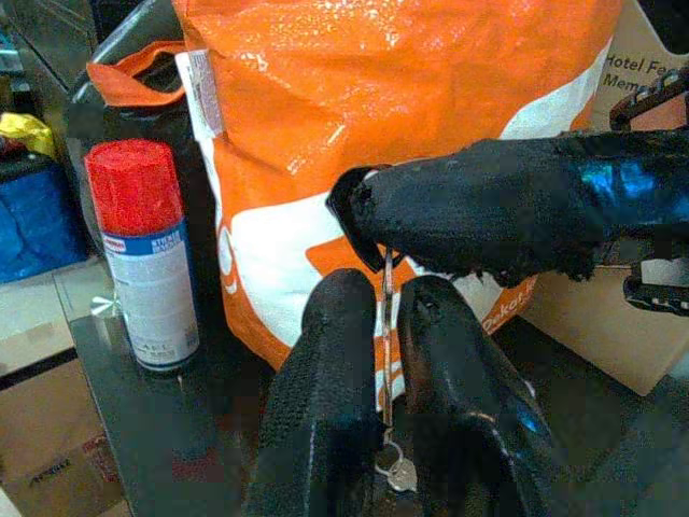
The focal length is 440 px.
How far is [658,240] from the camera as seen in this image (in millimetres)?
91

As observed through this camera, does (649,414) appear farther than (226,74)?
Yes

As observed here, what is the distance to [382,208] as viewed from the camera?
0.089m

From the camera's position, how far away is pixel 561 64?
26.8cm

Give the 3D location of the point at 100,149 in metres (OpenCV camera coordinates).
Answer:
(-0.174, -0.079, 0.303)

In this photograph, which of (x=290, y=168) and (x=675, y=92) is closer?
(x=675, y=92)

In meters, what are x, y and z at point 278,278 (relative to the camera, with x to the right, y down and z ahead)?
(-0.045, 0.011, 0.285)

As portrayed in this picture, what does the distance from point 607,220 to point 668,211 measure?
1.3 cm

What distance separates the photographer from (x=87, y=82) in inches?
14.26

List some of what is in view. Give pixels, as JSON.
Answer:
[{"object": "thin cord", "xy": [385, 323]}]

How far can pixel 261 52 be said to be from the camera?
0.224 m

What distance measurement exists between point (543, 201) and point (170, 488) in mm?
341

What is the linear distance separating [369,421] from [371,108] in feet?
0.669

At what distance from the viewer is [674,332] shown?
14.88 inches

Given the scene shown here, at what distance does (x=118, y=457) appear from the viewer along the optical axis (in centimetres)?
34.2

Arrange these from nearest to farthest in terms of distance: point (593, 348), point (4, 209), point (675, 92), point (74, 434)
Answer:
point (675, 92) < point (593, 348) < point (74, 434) < point (4, 209)

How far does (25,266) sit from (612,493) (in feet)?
4.456

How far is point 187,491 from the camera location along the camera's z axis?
318 mm
